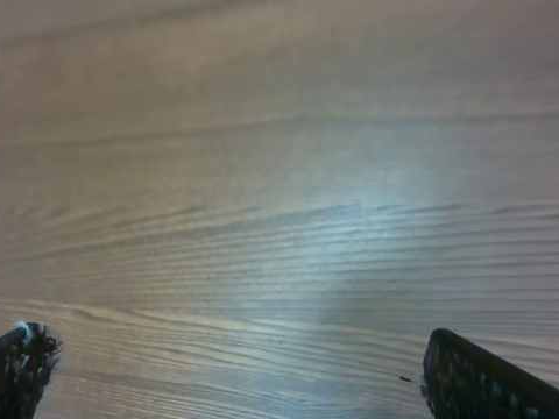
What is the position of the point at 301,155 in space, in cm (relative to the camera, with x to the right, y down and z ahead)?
(2.2, -5.8, 41.1)

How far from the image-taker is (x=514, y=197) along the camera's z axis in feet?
1.205

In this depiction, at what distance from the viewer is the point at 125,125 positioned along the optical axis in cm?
46.0

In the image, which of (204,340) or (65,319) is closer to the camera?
(204,340)

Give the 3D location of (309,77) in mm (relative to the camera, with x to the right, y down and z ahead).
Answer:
(32, -147, 424)

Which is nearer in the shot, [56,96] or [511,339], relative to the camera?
[511,339]

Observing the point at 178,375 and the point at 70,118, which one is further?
the point at 70,118

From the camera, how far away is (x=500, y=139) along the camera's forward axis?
37.8 centimetres

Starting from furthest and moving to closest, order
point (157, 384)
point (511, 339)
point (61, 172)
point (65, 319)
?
1. point (61, 172)
2. point (65, 319)
3. point (157, 384)
4. point (511, 339)

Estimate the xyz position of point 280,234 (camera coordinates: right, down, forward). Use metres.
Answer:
(0.000, 0.026, 0.402)

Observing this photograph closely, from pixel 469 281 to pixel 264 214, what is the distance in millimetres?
204

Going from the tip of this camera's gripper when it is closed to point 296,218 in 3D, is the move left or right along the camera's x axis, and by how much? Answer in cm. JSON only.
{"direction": "right", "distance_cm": 2.6}

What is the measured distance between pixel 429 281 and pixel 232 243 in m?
0.198

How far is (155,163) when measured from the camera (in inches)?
17.45

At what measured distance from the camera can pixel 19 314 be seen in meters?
0.445

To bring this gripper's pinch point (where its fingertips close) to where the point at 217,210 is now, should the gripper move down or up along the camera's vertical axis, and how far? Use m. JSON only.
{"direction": "up", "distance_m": 0.034}

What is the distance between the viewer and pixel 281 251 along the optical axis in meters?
0.399

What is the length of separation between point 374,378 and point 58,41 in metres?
0.582

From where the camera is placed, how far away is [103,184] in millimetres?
453

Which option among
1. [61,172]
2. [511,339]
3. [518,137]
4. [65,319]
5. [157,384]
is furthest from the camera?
[61,172]

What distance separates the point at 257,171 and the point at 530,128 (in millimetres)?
264

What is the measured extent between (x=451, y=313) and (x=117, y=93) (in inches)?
17.90

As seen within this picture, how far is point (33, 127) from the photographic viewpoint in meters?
0.488

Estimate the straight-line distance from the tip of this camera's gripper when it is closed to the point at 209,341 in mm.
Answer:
327

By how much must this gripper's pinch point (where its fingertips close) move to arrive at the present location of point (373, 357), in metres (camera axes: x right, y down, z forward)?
(0.097, 0.106, 0.272)

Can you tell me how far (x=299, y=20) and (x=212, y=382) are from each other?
16.25 inches

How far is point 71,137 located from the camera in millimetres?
473
